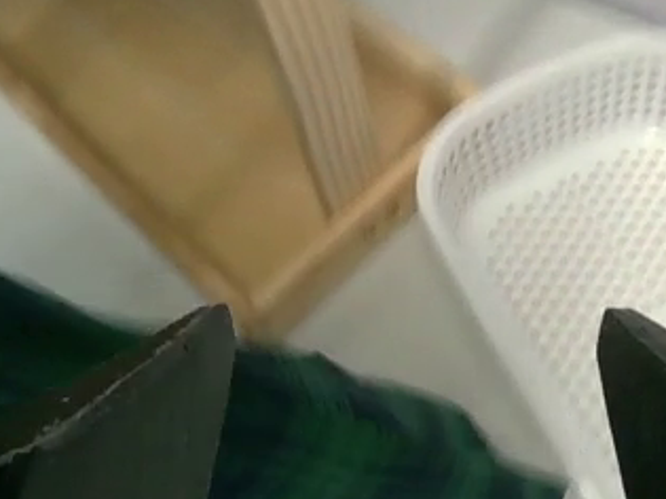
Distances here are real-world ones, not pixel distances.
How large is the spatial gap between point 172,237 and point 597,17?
402 millimetres

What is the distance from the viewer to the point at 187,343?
0.417 ft

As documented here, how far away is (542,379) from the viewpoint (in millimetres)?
456

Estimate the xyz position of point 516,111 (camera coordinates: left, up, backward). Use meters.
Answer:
(-0.121, 0.090, -0.533)

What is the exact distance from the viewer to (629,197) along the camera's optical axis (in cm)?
55.3

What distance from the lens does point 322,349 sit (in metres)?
0.565

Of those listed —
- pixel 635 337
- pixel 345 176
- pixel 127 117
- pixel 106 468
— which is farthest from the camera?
pixel 127 117

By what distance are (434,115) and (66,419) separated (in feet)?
1.899

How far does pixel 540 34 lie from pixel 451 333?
286 millimetres

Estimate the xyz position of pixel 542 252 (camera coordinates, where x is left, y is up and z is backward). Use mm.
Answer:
(-140, -5, -545)

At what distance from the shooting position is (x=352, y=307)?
0.576 meters

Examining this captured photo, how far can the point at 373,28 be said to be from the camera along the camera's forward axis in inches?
25.67

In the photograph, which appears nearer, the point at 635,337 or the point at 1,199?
the point at 635,337

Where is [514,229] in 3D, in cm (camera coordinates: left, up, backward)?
(-12.4, 1.1, -55.5)

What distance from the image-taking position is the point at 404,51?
634 mm

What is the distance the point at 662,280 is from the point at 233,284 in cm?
29.8

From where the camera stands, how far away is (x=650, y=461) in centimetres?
11.7

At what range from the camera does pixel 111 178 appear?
23.50 inches

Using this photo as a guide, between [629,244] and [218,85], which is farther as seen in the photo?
[218,85]

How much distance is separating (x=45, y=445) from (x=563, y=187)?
523 millimetres

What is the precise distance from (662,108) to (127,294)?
0.409 meters

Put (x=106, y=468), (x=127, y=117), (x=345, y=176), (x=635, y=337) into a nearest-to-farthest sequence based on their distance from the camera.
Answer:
(x=106, y=468), (x=635, y=337), (x=345, y=176), (x=127, y=117)

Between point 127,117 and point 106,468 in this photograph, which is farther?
point 127,117
